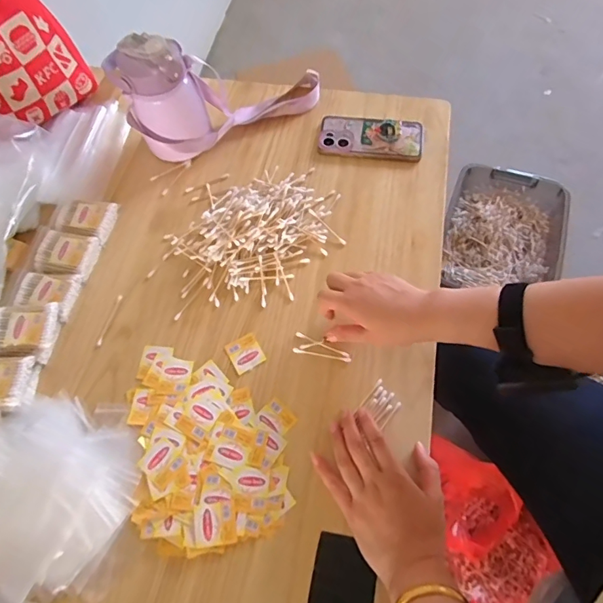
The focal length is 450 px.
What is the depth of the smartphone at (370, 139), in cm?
70.5
